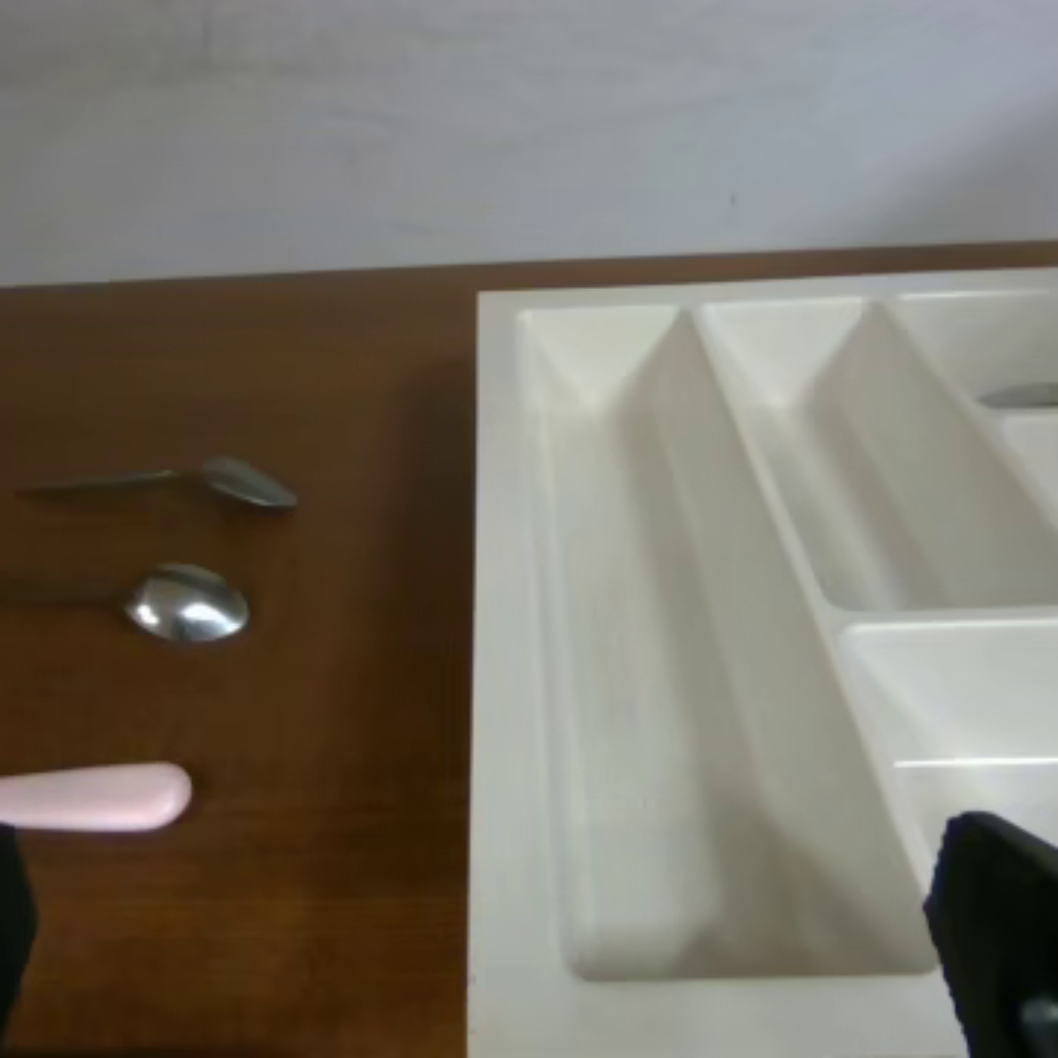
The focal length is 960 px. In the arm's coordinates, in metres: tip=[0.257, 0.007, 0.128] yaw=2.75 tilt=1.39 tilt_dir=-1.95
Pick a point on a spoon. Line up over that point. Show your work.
Spoon: at (227, 471)
Spot straight below the gripper: below the image
Error right in the image ≈ -0.115 m
Error up in the image ≈ 0.277 m
Image right, in the arm's axes = (cos(yaw), sin(yaw)) = (cos(2.75), sin(2.75)) = (-0.924, 0.382)
Image up, in the arm's axes = (-sin(yaw), cos(yaw)) = (-0.382, -0.924)
Move = error right × image right + error up × image up = -0.115 × (-0.924, 0.382) + 0.277 × (-0.382, -0.924) = (0.000, -0.300) m
Target = tip + move = (0.257, 0.007) + (0.000, -0.300) = (0.257, -0.293) m
Length of the move = √(0.000² + (-0.300)²) = 0.300 m
Lined up before moving (within 0.02 m)? 0.300 ≥ 0.02, so no
